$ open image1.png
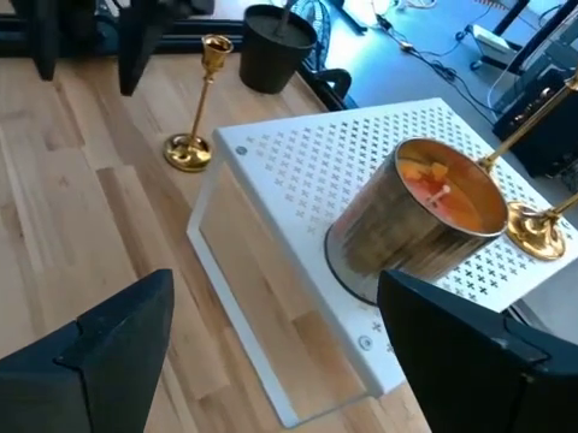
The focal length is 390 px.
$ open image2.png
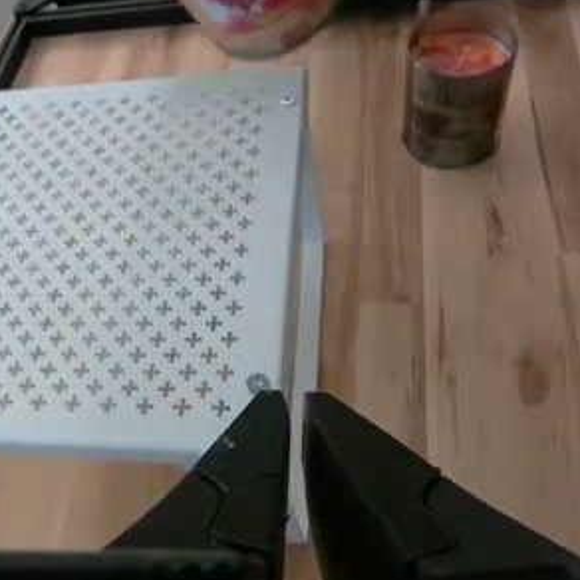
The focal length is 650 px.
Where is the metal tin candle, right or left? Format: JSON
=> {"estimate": "right"}
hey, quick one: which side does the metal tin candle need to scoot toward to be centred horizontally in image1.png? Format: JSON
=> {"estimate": "left"}
